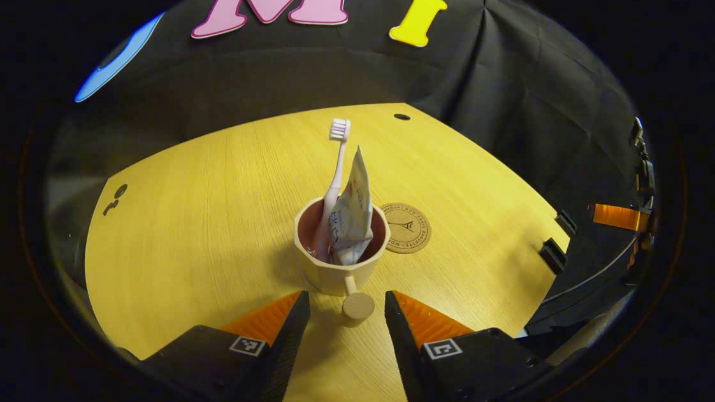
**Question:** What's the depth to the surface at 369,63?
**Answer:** Roughly 0.461 m.

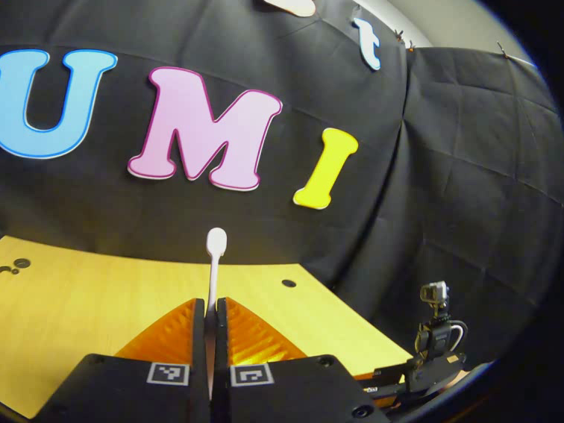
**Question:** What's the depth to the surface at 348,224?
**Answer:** Roughly 0.977 m.

